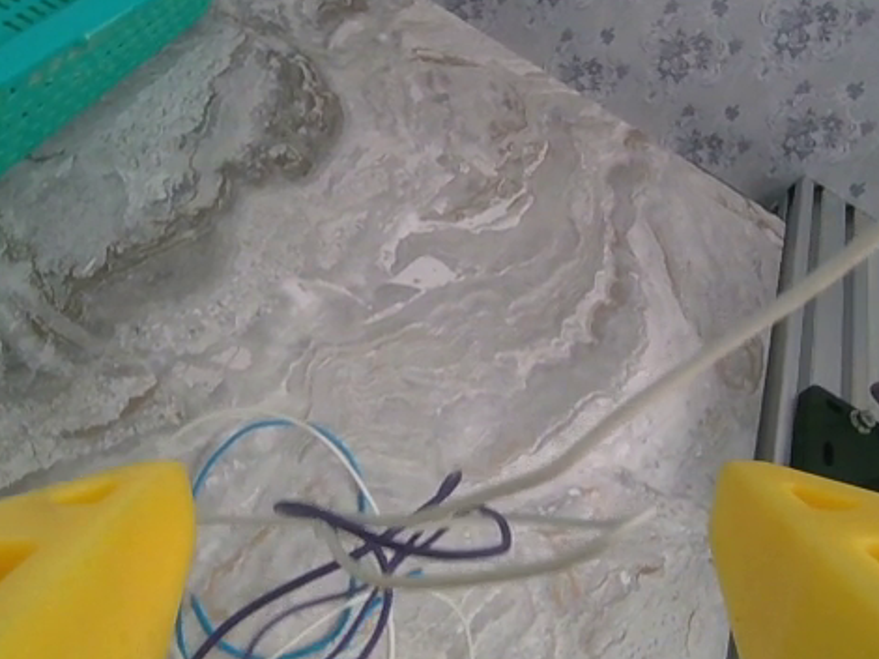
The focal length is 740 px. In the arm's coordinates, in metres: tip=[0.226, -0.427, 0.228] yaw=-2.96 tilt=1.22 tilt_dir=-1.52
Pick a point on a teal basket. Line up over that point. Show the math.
Teal basket: at (23, 79)
Going straight down, the gripper lands: below the image
Error right in the image ≈ -0.117 m
Error up in the image ≈ 0.163 m
Image right, in the arm's axes = (cos(yaw), sin(yaw)) = (cos(-2.96), sin(-2.96)) = (-0.984, -0.181)
Image up, in the arm's axes = (-sin(yaw), cos(yaw)) = (0.181, -0.984)
Move = error right × image right + error up × image up = -0.117 × (-0.984, -0.181) + 0.163 × (0.181, -0.984) = (0.145, -0.139) m
Goal = tip + move = (0.226, -0.427) + (0.145, -0.139) = (0.371, -0.566) m
Distance to move = √(0.145² + (-0.139)²) = 0.201 m
Already lined up (within 0.02 m)? 0.201 ≥ 0.02, so no
